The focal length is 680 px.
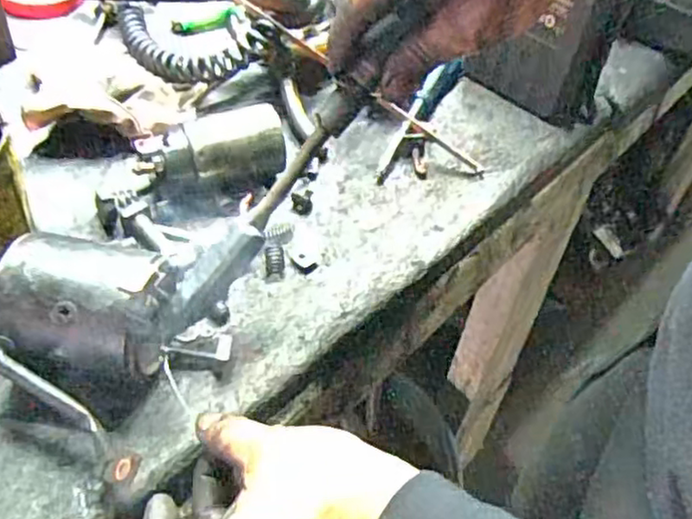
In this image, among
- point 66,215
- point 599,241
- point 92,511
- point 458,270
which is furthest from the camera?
point 599,241

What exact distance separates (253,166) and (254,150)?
0.038 ft

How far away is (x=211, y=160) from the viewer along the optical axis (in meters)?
0.50

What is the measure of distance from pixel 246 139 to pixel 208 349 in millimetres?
162

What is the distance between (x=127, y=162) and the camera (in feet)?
1.71

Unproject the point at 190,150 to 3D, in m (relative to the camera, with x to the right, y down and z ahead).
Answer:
(-0.112, -0.078, 0.490)

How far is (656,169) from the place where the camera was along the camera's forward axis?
1293mm

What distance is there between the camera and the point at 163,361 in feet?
1.36

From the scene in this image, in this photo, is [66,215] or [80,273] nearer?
[80,273]

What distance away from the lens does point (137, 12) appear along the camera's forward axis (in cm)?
60.7

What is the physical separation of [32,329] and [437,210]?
0.30 m

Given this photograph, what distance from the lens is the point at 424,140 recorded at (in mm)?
581

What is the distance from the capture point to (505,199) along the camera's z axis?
557mm

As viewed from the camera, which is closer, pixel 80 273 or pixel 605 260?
pixel 80 273

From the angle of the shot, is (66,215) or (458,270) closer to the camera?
(66,215)

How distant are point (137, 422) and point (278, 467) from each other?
111mm

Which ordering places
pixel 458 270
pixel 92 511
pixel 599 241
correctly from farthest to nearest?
pixel 599 241
pixel 458 270
pixel 92 511

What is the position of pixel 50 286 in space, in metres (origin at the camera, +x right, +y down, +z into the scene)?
(-0.162, 0.015, 0.370)

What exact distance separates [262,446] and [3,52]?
1.377 feet

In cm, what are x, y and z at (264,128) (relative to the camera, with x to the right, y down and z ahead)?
(-6.1, -9.8, 51.2)

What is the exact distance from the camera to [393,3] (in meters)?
0.36

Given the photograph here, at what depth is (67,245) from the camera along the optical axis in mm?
395

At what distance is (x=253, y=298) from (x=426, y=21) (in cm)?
21.8
